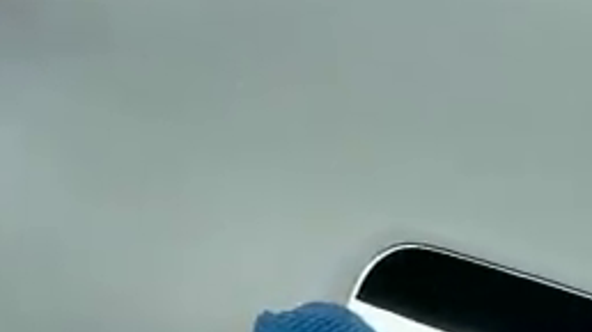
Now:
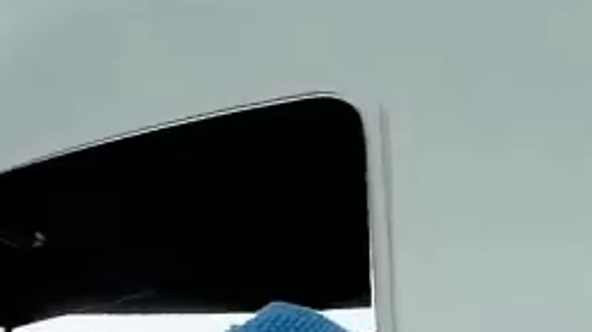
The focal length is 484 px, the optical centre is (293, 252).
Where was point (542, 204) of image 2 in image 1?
out of view
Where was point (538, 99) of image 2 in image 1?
out of view
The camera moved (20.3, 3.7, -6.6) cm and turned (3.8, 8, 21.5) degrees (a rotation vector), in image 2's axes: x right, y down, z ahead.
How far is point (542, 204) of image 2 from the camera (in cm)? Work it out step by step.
Match in image 1: out of view, so can't triangulate
Depth by eye ≈ 13.3 cm
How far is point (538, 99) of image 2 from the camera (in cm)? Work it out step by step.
Match in image 1: out of view, so can't triangulate
Depth by eye ≈ 14.3 cm
